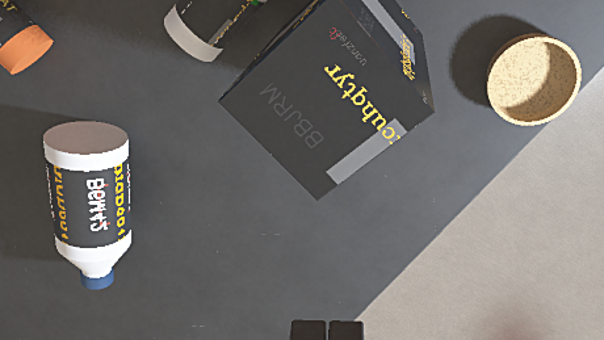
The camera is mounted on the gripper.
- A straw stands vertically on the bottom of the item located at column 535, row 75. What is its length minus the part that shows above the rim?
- 1.5cm
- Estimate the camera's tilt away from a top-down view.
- 28°
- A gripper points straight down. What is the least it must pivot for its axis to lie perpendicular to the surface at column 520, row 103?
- 0°
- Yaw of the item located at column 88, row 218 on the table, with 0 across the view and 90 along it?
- 82°
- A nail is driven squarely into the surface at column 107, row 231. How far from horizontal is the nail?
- 42°
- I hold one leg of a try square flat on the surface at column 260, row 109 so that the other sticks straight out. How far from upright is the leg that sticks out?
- 0°
